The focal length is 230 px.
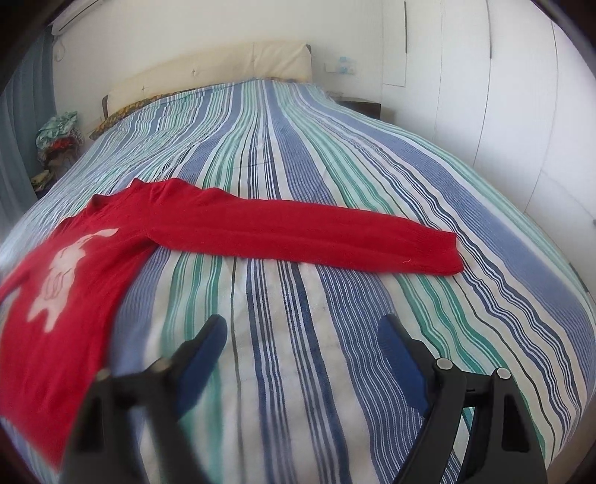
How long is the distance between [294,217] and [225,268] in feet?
0.323

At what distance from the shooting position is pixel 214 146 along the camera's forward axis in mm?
546

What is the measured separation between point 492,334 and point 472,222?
16.5 cm

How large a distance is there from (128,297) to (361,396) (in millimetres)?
239

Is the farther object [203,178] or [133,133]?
[133,133]

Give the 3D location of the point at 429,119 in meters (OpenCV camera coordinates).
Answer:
(0.813, -0.871, 1.099)

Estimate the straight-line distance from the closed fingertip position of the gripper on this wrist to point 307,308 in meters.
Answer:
0.061

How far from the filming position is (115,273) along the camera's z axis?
0.724 ft

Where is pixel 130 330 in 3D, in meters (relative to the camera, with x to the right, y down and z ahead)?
(-0.166, 0.072, 0.171)

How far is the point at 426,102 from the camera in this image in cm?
105.6

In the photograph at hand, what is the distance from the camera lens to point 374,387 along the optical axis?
136 millimetres

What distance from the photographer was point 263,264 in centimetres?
22.6

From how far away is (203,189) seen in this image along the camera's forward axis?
0.349 metres

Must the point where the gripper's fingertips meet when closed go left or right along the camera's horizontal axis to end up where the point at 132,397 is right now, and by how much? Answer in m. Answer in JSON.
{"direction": "left", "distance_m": 0.058}

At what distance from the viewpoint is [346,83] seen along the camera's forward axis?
1457 mm

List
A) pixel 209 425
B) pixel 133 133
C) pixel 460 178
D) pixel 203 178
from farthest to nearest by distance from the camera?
pixel 133 133 > pixel 203 178 > pixel 460 178 > pixel 209 425

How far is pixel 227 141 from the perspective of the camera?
0.582 metres

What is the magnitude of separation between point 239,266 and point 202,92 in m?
1.570

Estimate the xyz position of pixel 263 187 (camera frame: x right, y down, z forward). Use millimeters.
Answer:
(-60, -114, 360)

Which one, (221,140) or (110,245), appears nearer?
(110,245)

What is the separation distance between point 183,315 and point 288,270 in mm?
111

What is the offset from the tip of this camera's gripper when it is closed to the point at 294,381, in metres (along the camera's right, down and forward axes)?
(-0.005, 0.050, 0.015)

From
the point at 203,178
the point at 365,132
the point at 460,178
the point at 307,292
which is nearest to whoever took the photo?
the point at 307,292

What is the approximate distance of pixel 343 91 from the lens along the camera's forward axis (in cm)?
150.2

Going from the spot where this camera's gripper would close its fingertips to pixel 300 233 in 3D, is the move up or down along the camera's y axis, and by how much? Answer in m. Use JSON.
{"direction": "up", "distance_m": 0.062}

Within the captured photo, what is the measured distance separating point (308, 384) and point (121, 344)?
7.00 inches

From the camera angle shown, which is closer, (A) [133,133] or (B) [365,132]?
(B) [365,132]
